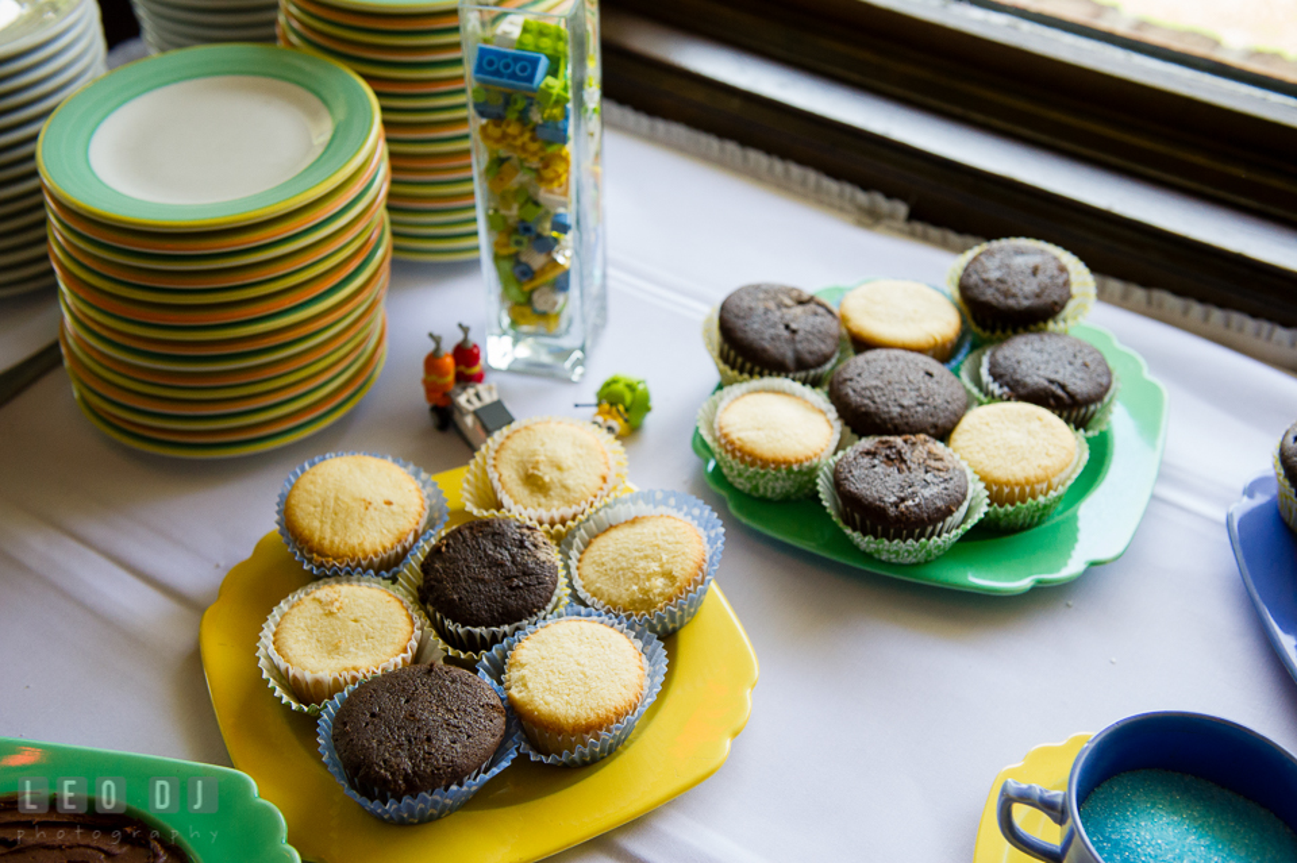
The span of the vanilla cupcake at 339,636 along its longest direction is 2.6 inches.
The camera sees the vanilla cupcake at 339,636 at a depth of 24.2 inches.
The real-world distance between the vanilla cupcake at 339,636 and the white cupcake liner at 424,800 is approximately 3.3 inches.
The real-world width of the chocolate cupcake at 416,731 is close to 2.5 inches.
